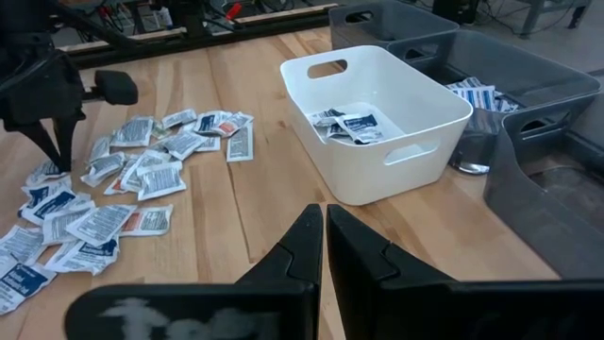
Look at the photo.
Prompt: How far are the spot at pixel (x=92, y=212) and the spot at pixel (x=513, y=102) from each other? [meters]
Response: 0.486 m

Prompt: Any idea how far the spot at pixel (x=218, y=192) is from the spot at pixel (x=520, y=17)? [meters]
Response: 3.632 m

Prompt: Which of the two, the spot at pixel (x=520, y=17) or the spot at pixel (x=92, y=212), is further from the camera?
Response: the spot at pixel (x=520, y=17)

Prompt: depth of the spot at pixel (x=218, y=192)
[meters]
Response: 0.331 m

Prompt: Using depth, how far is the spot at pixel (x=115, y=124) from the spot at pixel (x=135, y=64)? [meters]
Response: 0.240 m

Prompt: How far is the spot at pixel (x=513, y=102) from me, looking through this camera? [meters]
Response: 0.369 m

